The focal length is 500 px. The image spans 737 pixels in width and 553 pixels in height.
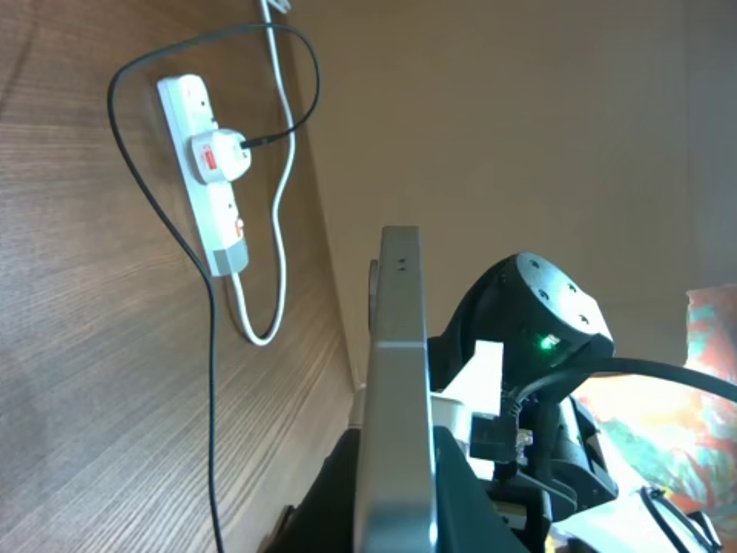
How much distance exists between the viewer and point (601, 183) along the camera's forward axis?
2.694 ft

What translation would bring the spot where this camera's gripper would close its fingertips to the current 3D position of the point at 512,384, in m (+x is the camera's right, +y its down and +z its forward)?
(0.068, 0.020, 0.151)

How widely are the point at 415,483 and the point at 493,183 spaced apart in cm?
84.1

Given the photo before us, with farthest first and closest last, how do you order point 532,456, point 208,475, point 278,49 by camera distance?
1. point 278,49
2. point 208,475
3. point 532,456

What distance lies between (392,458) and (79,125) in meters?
0.408

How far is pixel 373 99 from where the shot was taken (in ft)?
2.786

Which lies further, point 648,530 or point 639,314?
point 639,314

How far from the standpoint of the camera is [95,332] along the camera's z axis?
0.377m

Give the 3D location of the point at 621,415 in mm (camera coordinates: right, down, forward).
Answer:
(1244, 684, 2369)

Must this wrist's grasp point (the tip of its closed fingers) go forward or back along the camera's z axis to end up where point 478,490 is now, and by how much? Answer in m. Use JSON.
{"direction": "back", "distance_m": 0.028}

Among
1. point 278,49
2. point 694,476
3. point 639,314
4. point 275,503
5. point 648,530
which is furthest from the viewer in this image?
point 694,476

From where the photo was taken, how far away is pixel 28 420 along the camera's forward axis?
31.7cm

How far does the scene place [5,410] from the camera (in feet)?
0.996

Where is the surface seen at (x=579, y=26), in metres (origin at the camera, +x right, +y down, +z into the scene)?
(0.332, -0.392, 0.759)

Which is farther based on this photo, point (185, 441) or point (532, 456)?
point (185, 441)

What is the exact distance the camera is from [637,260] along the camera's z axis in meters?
0.853

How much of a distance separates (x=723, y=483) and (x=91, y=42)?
119.70 inches

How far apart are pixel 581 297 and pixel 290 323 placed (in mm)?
530

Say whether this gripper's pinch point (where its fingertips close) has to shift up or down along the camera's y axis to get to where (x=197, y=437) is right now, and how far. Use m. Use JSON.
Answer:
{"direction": "down", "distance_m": 0.120}

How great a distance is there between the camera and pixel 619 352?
2.979 feet

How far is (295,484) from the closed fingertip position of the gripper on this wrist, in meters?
0.666

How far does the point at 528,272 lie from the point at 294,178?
2.016 feet

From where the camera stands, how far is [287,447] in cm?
68.4

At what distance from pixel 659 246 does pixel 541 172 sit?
0.247 meters

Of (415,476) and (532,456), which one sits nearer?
(415,476)

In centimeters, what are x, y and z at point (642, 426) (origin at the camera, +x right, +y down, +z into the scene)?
(135.2, 73.8, 236.3)

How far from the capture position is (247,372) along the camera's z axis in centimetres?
59.7
